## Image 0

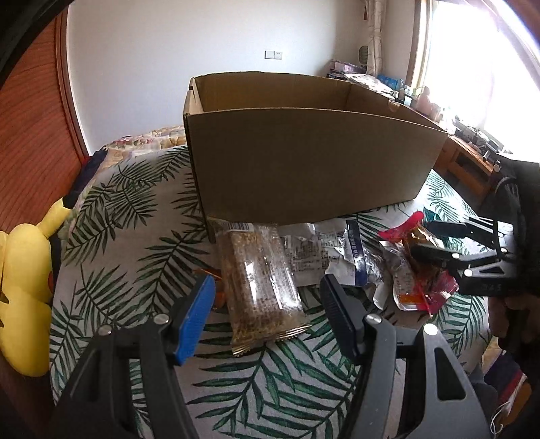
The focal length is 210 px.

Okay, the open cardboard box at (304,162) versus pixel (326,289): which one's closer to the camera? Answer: pixel (326,289)
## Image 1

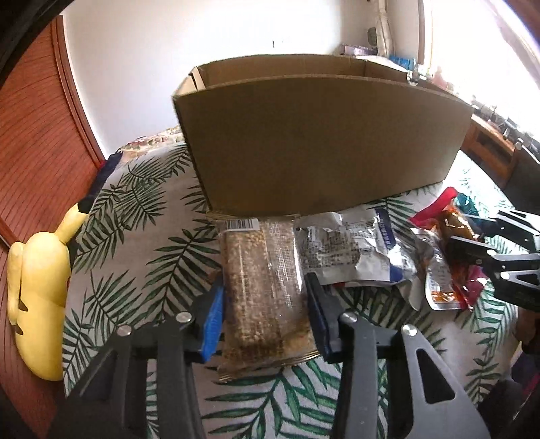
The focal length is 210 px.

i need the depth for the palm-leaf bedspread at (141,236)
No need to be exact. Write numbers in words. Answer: eighteen centimetres
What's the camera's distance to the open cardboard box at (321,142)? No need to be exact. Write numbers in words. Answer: twelve centimetres
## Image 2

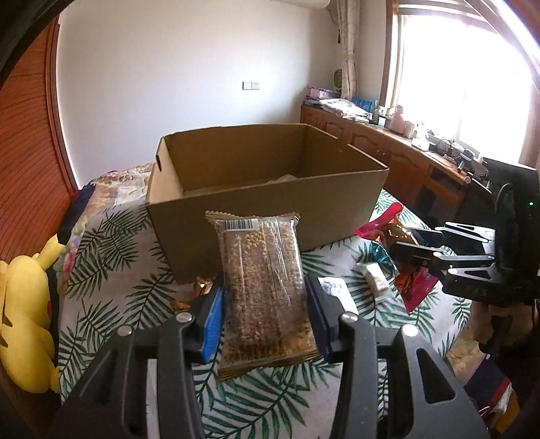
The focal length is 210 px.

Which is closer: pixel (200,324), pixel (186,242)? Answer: pixel (200,324)
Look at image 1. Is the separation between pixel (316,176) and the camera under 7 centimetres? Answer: nope
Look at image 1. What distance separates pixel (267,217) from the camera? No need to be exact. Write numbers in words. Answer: thirteen centimetres
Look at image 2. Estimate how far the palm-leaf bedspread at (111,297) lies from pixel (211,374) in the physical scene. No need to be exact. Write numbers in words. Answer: sixteen centimetres
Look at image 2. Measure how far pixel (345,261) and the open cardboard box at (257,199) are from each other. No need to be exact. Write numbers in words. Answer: seventeen centimetres
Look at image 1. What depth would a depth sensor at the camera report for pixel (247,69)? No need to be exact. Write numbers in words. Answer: twenty-five centimetres
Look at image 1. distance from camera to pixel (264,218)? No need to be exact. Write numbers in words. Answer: thirteen centimetres
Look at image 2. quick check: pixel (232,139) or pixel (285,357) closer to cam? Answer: pixel (285,357)
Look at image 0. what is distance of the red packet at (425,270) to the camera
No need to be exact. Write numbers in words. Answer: fifteen centimetres
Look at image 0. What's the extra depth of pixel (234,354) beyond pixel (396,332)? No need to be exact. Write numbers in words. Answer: five centimetres
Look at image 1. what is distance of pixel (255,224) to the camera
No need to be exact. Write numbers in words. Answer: twelve centimetres
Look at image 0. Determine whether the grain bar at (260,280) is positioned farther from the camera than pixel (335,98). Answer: nope
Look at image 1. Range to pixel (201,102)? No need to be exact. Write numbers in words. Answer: eight centimetres
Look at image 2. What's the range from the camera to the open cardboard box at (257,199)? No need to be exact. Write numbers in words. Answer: nineteen centimetres
